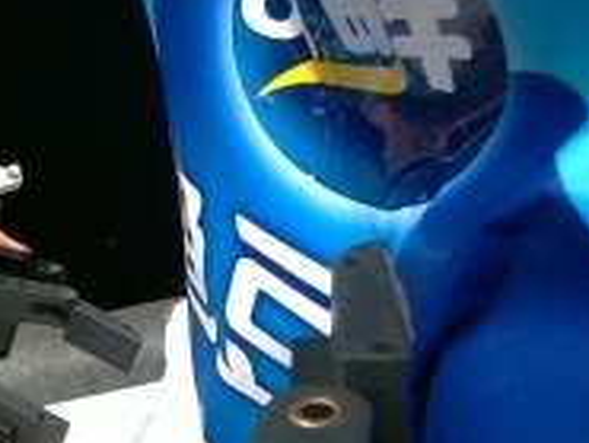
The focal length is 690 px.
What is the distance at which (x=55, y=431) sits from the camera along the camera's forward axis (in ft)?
0.95

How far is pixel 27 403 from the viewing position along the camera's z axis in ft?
0.95

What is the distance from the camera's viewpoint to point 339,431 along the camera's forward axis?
70mm

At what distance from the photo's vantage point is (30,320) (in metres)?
0.35

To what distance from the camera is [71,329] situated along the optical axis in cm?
36.2

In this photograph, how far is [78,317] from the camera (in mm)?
360
